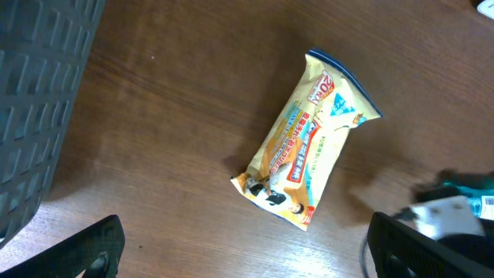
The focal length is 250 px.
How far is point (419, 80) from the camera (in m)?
0.368
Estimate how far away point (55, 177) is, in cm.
30.6
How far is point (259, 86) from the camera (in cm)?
33.1
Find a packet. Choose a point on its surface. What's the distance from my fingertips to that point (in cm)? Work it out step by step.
Where the fingertips would meet: at (245, 228), depth ≈ 9.5 cm
Packet: at (329, 105), depth ≈ 30.8 cm
Ahead = object depth - fingertip depth = 30.8 - 9.5 = 21.3 cm
Right of the fingertips ≈ 10.2 cm
Down from the fingertips ≈ -7.5 cm
Total distance = sqrt(ahead^2 + right^2 + down^2) = sqrt(21.3^2 + 10.2^2 + (-7.5)^2) = 24.8 cm
